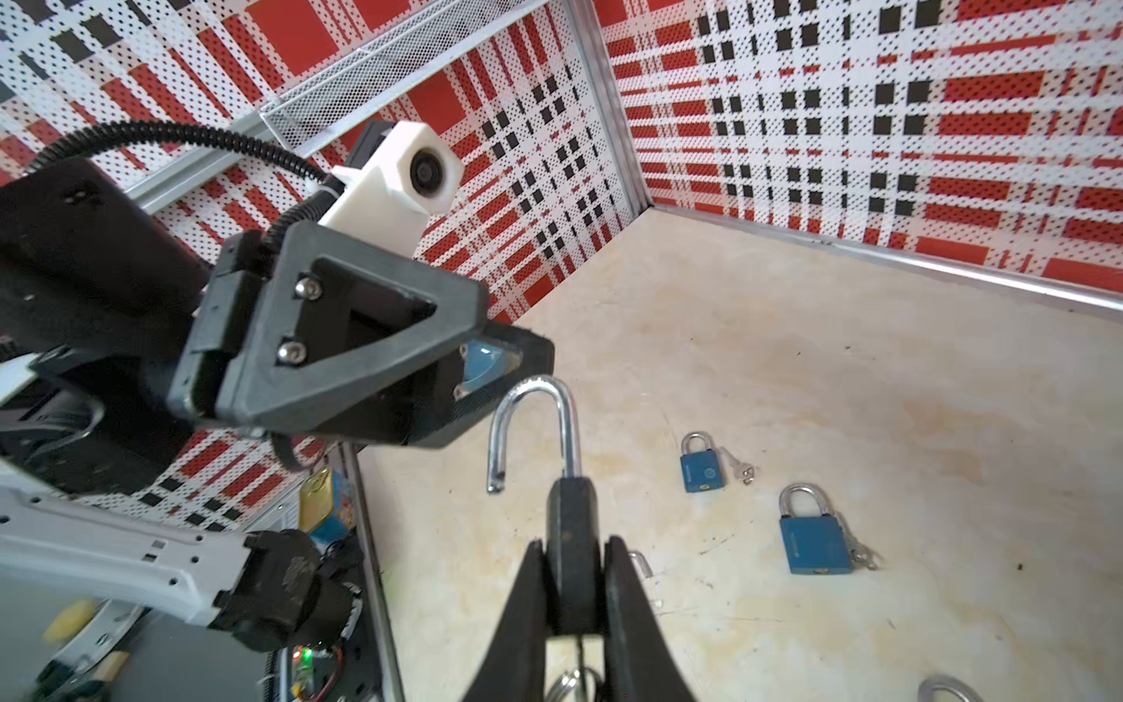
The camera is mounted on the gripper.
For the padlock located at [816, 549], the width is 0.046m.
